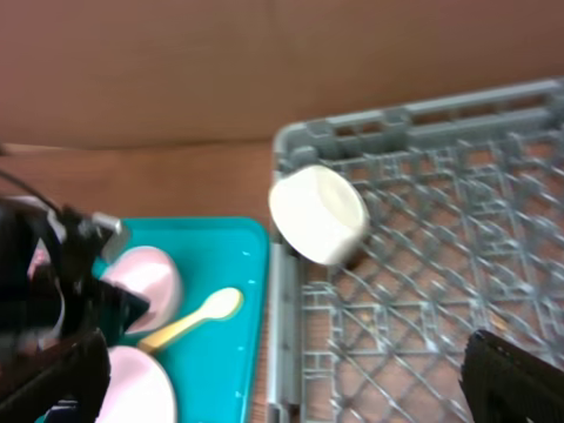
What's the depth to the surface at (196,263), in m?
0.560 m
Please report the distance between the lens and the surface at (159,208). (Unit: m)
0.631 m
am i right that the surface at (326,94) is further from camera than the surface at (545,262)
yep
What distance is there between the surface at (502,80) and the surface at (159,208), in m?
0.522 m
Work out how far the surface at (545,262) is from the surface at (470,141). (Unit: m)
0.170 m
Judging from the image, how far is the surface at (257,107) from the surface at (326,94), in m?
0.105 m
